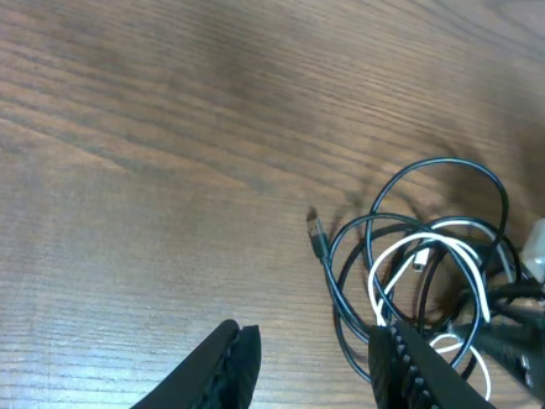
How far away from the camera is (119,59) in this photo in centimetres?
29.9

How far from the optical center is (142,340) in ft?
0.92

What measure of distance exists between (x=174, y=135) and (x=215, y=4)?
11.4 centimetres

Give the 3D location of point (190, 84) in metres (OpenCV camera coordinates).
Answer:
(-0.060, -0.090, 0.310)

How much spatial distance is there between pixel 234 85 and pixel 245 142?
1.82 inches

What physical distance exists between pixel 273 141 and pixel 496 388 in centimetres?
29.8

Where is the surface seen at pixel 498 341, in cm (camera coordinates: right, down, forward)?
(16.3, 9.9, 27.3)

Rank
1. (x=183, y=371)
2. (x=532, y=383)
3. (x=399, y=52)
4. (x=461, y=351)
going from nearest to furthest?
(x=183, y=371) < (x=532, y=383) < (x=461, y=351) < (x=399, y=52)

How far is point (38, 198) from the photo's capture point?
275 millimetres

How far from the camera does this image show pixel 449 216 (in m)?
0.34

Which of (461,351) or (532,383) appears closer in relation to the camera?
(532,383)

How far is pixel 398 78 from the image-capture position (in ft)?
1.18

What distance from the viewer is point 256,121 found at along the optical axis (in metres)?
0.32

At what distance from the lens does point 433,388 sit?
2.42 inches

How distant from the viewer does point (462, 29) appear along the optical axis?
391 mm

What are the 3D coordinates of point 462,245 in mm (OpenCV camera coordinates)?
(165, 35, 331)

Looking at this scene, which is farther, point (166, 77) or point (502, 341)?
point (166, 77)

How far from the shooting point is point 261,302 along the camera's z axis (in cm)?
30.2

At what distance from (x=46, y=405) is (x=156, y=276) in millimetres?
98

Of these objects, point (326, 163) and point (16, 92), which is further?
point (326, 163)

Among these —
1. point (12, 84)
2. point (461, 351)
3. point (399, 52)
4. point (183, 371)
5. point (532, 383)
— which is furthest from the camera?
point (399, 52)

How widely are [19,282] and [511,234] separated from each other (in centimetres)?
40.6

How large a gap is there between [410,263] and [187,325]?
189 millimetres
